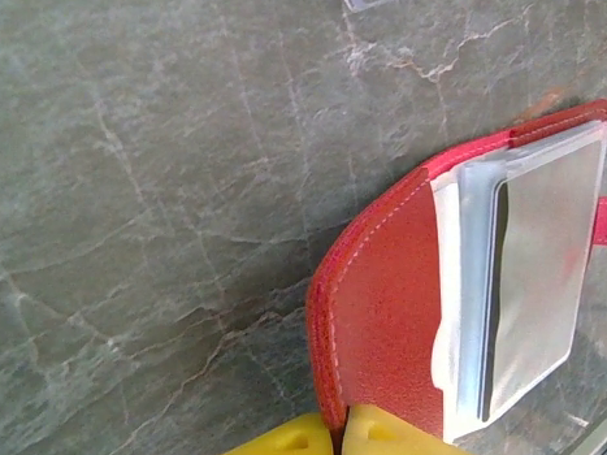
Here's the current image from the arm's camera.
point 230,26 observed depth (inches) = 3.4
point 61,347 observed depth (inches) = 3.3
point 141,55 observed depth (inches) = 3.1
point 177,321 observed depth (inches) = 3.8
